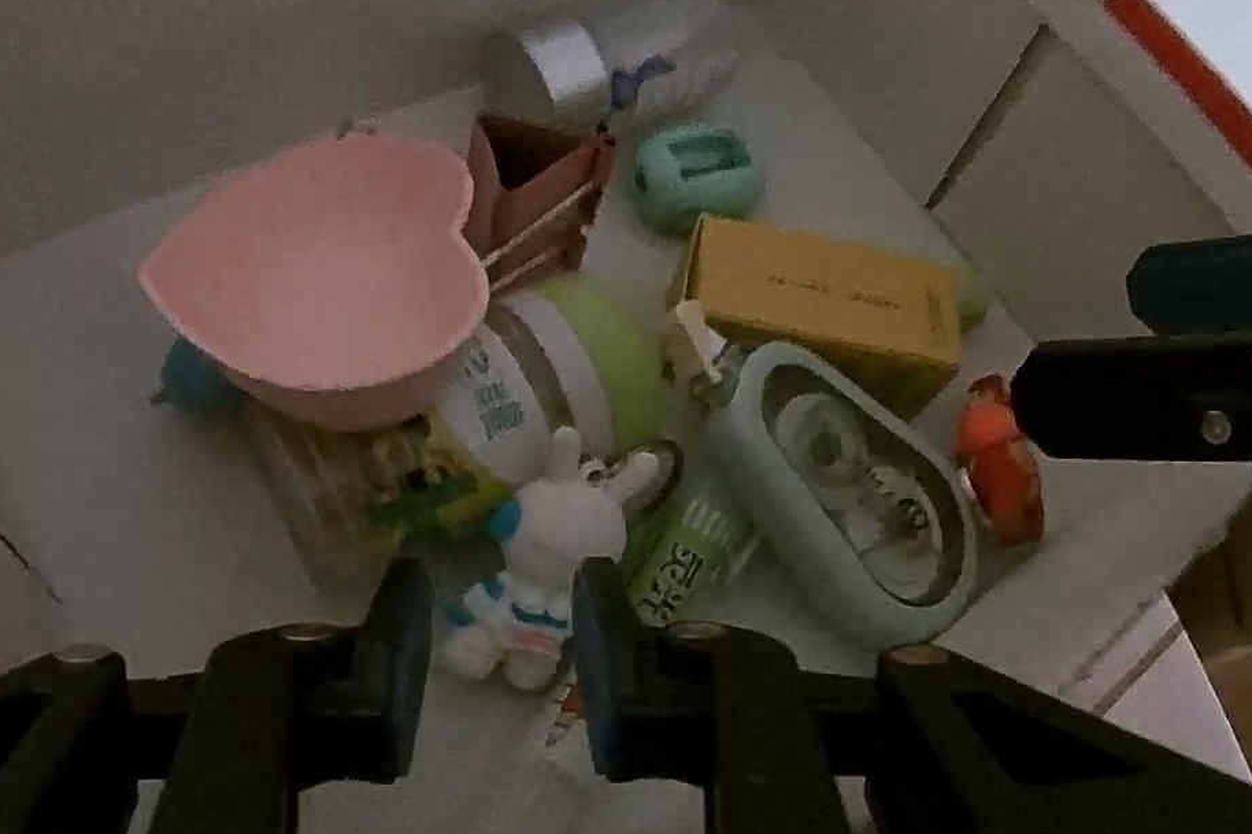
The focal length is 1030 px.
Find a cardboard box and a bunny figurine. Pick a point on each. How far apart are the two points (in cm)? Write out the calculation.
Cardboard box: pixel (873, 311), depth ≈ 24.9 cm
Bunny figurine: pixel (569, 515), depth ≈ 20.7 cm
Offset across the image ≈ 9.1 cm
Depth offset = 24.9 - 20.7 = 4.2 cm
Total distance = √(offset across the image² + depth offset²) = √(9.1² + 4.2²) = 10.0 cm
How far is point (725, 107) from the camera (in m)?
0.311
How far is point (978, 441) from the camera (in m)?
0.240
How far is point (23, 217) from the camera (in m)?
0.248
